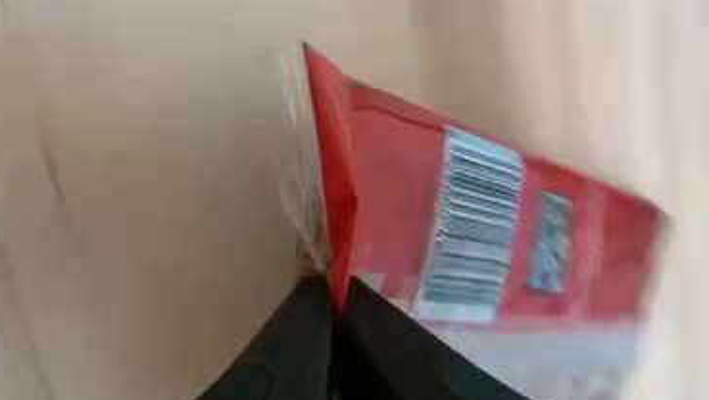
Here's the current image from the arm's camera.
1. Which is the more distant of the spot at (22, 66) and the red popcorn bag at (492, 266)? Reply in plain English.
The farther one is the red popcorn bag at (492, 266).
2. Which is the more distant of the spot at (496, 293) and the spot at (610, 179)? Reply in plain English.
The farther one is the spot at (610, 179).
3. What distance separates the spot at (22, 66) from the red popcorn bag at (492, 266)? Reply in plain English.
approx 4.8 inches
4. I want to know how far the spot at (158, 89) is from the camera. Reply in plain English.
5.3 inches.
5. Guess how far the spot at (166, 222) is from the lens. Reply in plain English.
Somewhere near 5.5 inches.
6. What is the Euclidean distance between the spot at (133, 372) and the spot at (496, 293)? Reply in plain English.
The distance is about 3.7 inches.
